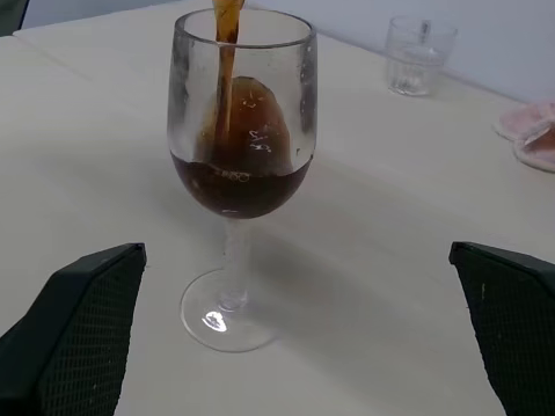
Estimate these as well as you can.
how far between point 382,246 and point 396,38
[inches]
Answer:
Around 13.5 inches.
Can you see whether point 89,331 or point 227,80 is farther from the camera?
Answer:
Point 227,80 lies farther out.
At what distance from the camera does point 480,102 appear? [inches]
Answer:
It's 24.0 inches away.
